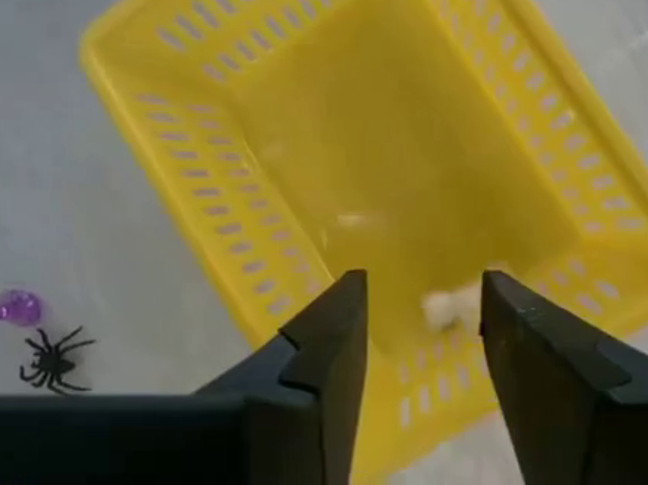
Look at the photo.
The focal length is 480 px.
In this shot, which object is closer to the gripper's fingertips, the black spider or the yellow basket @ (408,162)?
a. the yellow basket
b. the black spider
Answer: a.
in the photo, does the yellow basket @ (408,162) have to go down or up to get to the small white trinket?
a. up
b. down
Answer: b.
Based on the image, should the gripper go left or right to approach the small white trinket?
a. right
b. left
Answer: a.
